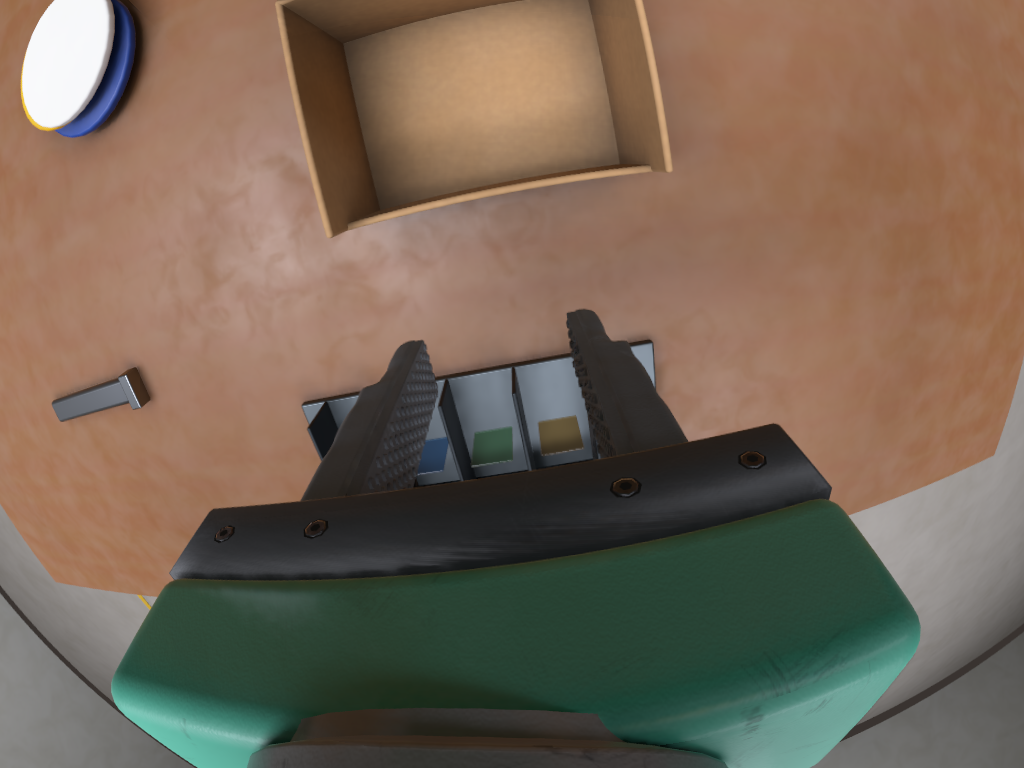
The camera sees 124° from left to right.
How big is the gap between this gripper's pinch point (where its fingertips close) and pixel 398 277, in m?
0.167

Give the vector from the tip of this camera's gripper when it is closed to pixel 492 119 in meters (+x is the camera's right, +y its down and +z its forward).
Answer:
(-0.008, -0.157, 0.085)

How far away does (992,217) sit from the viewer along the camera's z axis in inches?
11.03

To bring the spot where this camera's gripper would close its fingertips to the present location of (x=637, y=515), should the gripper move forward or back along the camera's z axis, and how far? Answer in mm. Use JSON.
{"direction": "back", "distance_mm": 123}

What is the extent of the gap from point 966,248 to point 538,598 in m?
0.529

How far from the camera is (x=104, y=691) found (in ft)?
9.008

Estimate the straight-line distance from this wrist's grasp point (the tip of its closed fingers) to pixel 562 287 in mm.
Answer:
156

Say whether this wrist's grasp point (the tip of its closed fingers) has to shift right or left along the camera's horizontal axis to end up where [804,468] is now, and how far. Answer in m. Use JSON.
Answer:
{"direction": "right", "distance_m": 0.049}

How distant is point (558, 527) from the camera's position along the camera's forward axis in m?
0.063

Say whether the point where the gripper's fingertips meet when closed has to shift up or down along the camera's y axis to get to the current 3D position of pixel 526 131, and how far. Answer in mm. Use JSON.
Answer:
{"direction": "up", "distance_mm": 150}

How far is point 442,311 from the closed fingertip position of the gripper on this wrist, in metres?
0.159

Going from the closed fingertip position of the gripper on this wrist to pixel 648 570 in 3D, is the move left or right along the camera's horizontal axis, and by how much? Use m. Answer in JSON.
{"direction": "right", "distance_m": 0.021}

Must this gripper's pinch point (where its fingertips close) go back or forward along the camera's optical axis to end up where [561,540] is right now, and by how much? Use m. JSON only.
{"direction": "back", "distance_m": 0.124}

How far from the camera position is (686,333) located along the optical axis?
13.42 inches

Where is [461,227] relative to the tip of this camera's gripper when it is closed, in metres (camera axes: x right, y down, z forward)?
(-0.029, -0.093, 0.121)

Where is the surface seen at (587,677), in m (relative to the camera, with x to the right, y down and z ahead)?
(0.008, 0.030, 0.041)

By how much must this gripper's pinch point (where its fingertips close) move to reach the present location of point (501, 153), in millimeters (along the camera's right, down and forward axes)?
(-2, -136, 95)

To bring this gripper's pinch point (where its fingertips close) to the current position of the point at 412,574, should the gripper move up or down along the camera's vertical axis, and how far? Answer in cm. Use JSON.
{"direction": "down", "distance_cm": 3.9}

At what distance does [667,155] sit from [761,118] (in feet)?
0.496

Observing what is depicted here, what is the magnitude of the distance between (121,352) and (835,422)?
0.682 meters
